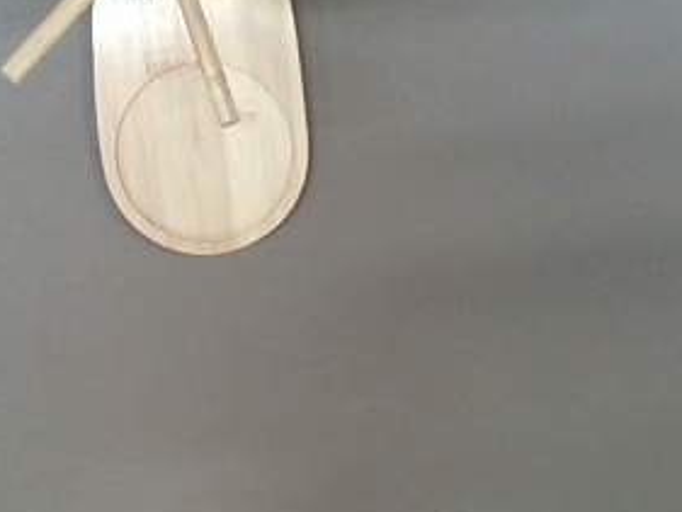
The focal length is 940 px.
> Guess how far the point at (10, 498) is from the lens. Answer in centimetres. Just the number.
66.0
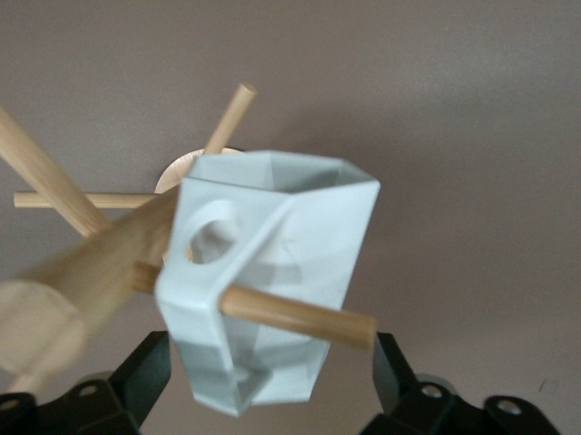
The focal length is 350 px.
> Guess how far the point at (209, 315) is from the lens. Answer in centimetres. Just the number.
10.2
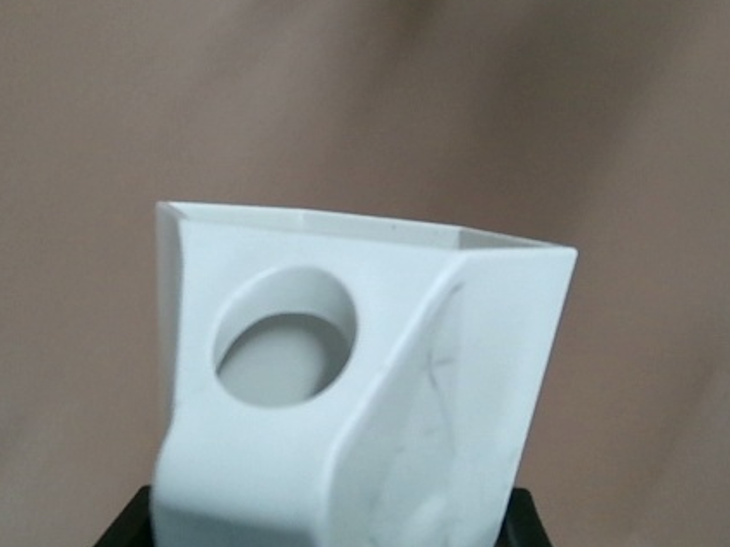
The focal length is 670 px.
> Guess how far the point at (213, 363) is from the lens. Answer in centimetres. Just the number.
10.7
